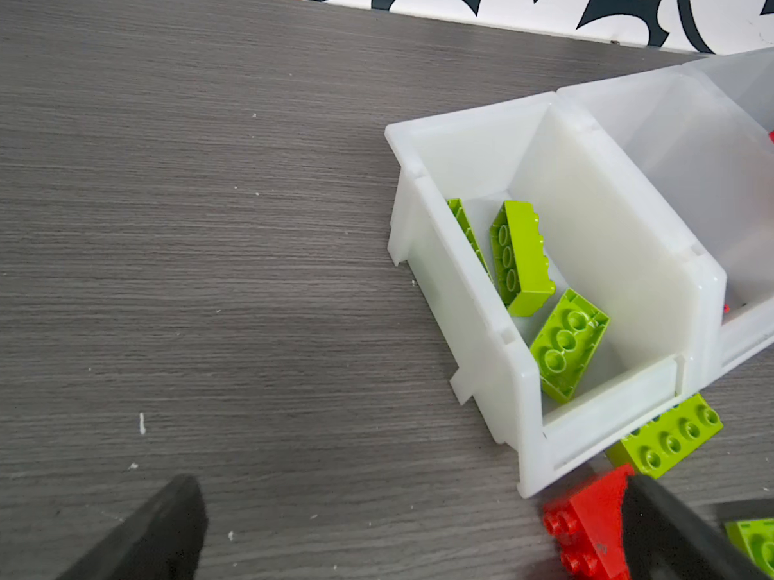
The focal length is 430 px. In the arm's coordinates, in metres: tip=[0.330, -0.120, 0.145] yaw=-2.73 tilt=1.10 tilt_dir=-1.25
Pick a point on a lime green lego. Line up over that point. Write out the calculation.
Lime green lego: pixel (522, 265)
Where the gripper would land: (355, 551)
Error right in the picture ≈ 0.089 m
Error up in the picture ≈ 0.132 m
Picture right, in the arm's axes = (cos(yaw), sin(yaw)) = (cos(-2.73), sin(-2.73)) = (-0.916, -0.400)
Picture up, in the arm's axes = (-sin(yaw), cos(yaw)) = (0.400, -0.916)
Move = error right × picture right + error up × picture up = 0.089 × (-0.916, -0.400) + 0.132 × (0.400, -0.916) = (-0.029, -0.157) m
Goal = tip + move = (0.330, -0.120) + (-0.029, -0.157) = (0.301, -0.277) m
Distance to move = √((-0.029)² + (-0.157)²) = 0.160 m
Lined up to begin with (within 0.02 m)? 0.160 ≥ 0.02, so no
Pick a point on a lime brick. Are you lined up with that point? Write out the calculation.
Lime brick: pixel (565, 345)
Where the gripper would land: (355, 551)
Error right in the picture ≈ 0.121 m
Error up in the picture ≈ 0.097 m
Picture right, in the arm's axes = (cos(yaw), sin(yaw)) = (cos(-2.73), sin(-2.73)) = (-0.916, -0.400)
Picture up, in the arm's axes = (-sin(yaw), cos(yaw)) = (0.400, -0.916)
Move = error right × picture right + error up × picture up = 0.121 × (-0.916, -0.400) + 0.097 × (0.400, -0.916) = (-0.072, -0.137) m
Goal = tip + move = (0.330, -0.120) + (-0.072, -0.137) = (0.258, -0.257) m
Distance to move = √((-0.072)² + (-0.137)²) = 0.155 m
Lined up (within 0.02 m)? 0.155 ≥ 0.02, so no
